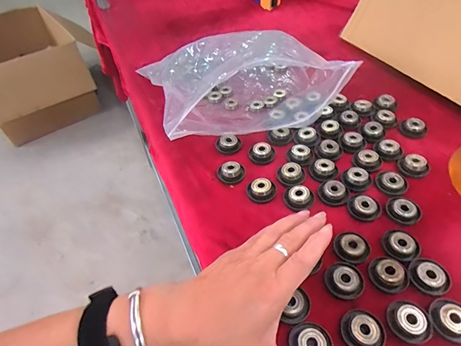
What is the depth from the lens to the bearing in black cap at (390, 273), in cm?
28.4
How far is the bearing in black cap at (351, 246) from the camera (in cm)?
30.7
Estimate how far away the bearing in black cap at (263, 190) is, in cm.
36.0
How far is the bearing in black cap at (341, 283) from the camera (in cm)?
28.5
